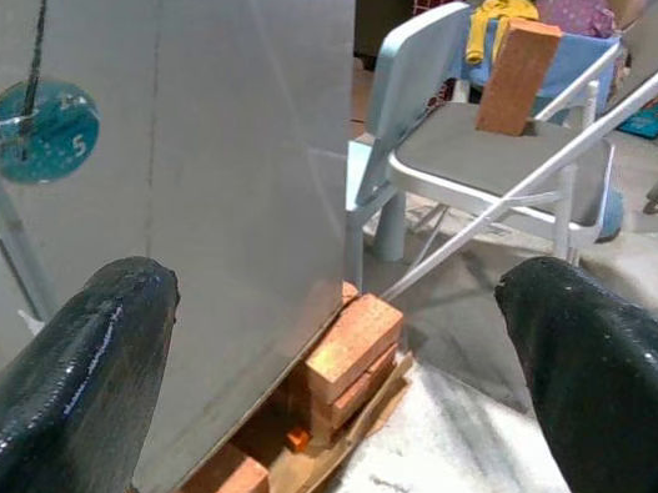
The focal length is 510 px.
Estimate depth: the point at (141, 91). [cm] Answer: 38.6 cm
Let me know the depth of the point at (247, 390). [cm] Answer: 71.9 cm
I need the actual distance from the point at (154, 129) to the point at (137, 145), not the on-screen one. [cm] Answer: 2.0 cm
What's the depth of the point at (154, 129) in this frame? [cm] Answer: 40.9 cm
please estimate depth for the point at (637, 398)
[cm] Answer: 6.7 cm
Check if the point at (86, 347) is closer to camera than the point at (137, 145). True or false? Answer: true
